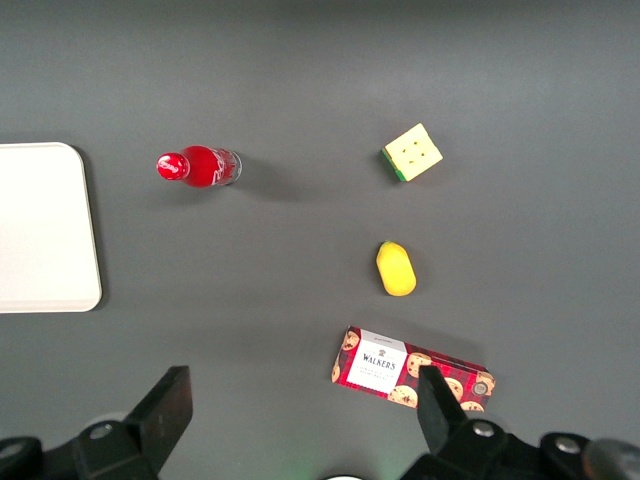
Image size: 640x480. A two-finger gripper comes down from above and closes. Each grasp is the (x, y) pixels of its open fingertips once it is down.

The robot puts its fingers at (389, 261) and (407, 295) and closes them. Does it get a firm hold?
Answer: No

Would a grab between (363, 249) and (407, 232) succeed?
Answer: No

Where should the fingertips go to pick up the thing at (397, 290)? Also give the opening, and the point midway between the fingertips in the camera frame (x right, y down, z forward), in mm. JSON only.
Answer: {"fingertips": [[373, 275], [415, 261]], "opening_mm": 65, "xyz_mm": [103, 41, 567]}

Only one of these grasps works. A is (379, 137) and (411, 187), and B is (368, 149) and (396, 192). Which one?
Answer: A

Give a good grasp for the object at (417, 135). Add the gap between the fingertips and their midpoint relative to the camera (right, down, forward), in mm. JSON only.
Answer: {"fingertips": [[385, 169], [432, 137]], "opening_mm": 76, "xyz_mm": [115, -118, 526]}

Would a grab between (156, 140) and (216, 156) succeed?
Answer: No

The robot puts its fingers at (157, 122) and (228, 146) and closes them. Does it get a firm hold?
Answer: No

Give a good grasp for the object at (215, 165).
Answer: [[187, 195], [188, 140]]

